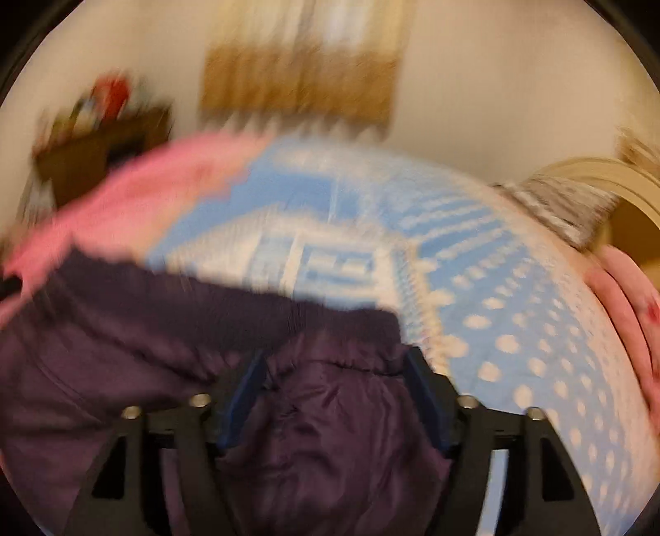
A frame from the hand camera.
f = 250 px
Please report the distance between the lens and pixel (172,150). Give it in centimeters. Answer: 62.2 centimeters
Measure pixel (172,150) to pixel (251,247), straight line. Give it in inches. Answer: 25.8 inches
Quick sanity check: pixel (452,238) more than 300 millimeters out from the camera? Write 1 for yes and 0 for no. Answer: 1
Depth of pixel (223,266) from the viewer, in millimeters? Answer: 261 millimeters
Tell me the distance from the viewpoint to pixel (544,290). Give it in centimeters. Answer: 34.7 centimeters
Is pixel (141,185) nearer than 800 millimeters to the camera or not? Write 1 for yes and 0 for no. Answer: 1
